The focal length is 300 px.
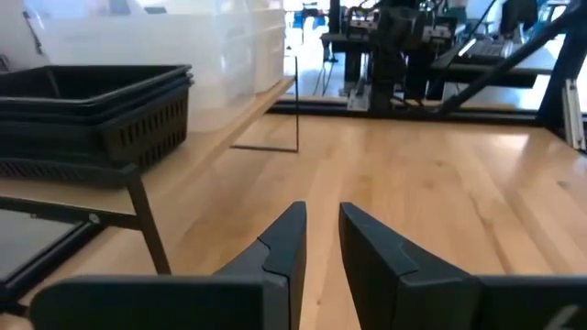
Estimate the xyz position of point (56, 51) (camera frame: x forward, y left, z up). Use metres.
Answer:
(0.274, 0.224, 0.108)

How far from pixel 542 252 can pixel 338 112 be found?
50.5 centimetres

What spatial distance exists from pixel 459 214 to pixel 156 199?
373mm

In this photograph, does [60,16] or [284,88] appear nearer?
[60,16]

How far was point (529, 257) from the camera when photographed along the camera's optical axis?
326 millimetres

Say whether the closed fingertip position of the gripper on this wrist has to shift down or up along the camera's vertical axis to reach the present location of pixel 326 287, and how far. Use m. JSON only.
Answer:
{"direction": "down", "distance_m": 0.103}

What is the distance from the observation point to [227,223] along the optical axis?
0.403 metres

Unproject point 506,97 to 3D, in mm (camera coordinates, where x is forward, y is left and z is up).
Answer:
(765, -549, 183)

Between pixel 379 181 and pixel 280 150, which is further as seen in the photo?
pixel 280 150

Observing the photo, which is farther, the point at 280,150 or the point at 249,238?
the point at 280,150

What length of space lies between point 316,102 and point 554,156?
0.516 m

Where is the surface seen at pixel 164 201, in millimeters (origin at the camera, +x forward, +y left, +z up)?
(199, 88, -22)

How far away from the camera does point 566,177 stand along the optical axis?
46.2 centimetres

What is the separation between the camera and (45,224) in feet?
1.266

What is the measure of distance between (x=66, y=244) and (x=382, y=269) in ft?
1.370

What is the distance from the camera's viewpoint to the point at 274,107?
77.6cm

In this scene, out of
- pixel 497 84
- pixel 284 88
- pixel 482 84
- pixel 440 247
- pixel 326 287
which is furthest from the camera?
pixel 497 84

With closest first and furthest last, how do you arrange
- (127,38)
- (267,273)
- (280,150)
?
(267,273)
(127,38)
(280,150)

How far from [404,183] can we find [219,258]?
302 millimetres

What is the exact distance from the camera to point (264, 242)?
0.075 meters

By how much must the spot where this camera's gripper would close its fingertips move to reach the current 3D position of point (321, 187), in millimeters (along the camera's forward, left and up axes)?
(361, -30, -12)

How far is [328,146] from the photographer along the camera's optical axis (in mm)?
601

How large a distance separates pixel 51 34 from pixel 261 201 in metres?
0.300

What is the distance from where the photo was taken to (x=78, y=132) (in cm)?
16.5

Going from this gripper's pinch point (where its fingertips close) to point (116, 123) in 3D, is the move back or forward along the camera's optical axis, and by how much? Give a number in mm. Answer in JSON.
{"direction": "forward", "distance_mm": 61}

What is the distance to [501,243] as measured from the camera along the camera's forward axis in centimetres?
34.7

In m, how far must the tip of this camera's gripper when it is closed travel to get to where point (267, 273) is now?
0.052
